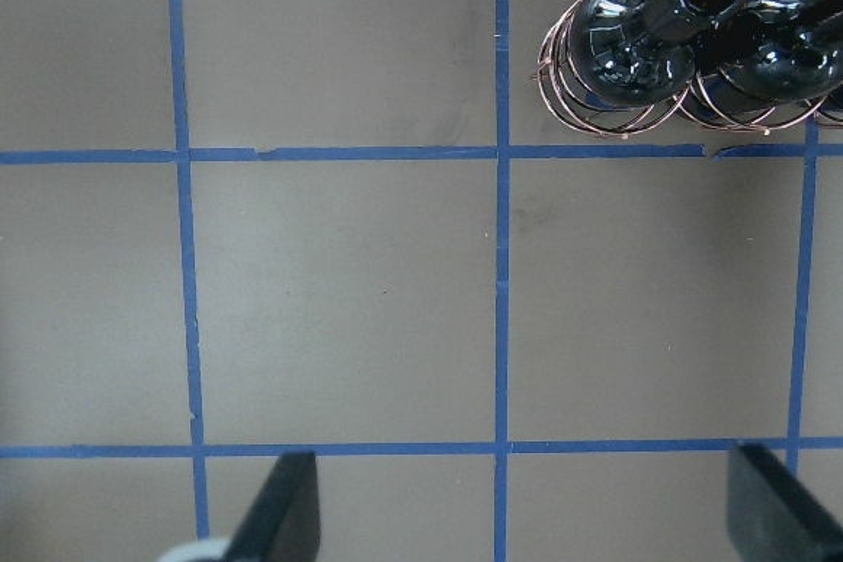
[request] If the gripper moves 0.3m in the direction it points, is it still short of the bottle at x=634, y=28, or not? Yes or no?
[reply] no
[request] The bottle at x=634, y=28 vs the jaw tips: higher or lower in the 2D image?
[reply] higher
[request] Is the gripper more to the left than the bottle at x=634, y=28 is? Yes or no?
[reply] yes
